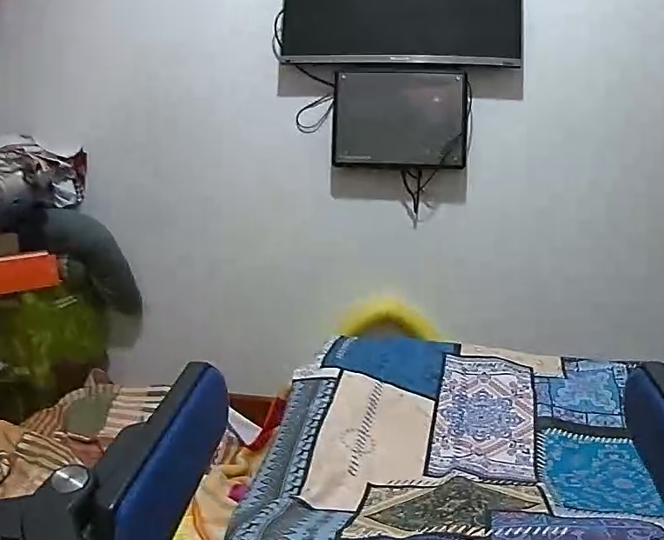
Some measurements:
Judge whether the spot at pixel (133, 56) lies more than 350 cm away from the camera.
no
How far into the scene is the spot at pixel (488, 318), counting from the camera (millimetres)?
1648 mm
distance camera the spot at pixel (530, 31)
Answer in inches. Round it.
57 in
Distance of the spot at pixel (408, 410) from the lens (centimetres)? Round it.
86 cm
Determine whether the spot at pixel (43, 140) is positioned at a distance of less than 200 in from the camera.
yes
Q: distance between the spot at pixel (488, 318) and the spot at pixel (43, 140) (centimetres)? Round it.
173 cm
